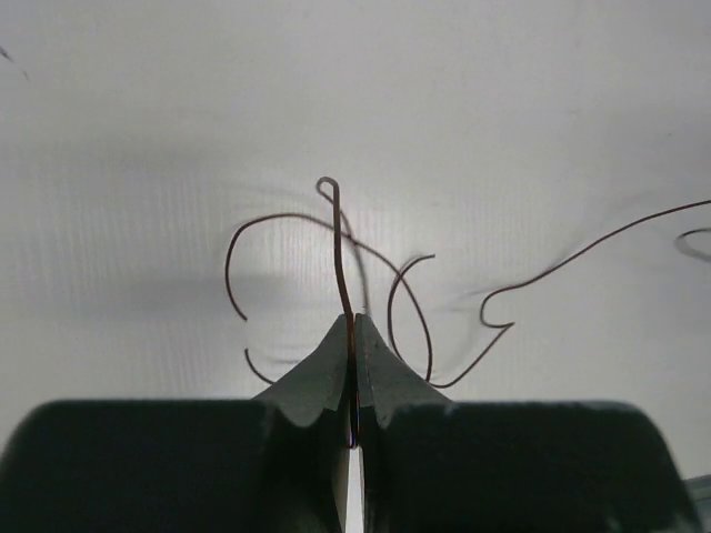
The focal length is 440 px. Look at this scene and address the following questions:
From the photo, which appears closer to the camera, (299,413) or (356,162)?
(299,413)

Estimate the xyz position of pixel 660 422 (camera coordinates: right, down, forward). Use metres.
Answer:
(0.237, 0.107, 0.311)

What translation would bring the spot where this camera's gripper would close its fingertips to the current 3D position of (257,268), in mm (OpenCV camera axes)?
(-43, -22, 75)

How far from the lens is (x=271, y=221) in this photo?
0.736 ft

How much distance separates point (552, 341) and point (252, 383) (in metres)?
0.19

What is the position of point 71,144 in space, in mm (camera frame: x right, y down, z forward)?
(-124, -62, 198)

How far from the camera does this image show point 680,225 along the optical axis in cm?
29.8

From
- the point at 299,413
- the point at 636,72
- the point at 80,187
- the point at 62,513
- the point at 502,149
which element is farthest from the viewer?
the point at 636,72

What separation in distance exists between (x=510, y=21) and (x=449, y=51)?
4.6 cm

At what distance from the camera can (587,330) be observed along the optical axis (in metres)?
0.28

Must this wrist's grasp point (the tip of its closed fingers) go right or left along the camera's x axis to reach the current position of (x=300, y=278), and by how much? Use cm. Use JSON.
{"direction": "left", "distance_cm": 2.1}

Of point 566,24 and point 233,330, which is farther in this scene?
point 566,24

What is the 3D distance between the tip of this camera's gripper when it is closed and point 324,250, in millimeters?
90

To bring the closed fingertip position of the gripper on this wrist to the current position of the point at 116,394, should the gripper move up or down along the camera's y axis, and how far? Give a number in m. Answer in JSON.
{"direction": "down", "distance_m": 0.040}

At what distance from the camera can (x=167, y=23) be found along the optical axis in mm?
204

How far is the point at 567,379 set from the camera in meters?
0.28

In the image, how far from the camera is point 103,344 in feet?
0.69

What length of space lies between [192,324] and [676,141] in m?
0.34

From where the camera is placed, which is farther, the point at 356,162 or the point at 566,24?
the point at 566,24

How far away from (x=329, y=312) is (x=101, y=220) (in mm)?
120

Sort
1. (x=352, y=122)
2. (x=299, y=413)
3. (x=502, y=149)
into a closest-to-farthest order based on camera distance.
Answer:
(x=299, y=413) → (x=352, y=122) → (x=502, y=149)

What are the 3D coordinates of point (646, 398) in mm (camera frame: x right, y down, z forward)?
(221, 87, 305)

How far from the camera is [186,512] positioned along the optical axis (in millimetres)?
28

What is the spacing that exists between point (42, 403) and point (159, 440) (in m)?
0.22

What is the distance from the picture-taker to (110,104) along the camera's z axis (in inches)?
7.90

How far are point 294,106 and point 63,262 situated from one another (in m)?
0.14

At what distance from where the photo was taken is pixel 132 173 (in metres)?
0.21
